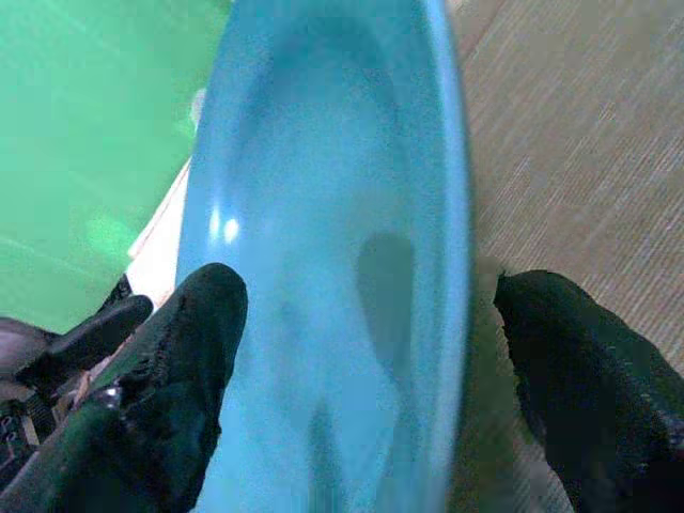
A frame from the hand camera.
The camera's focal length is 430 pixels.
Between point (333, 262) and point (200, 175), the nearer to the camera turns out to be point (333, 262).
Point (134, 366) and point (265, 210) are 13.6 cm apart.
Between point (333, 262) and point (200, 175), the distance is 11.1 cm.
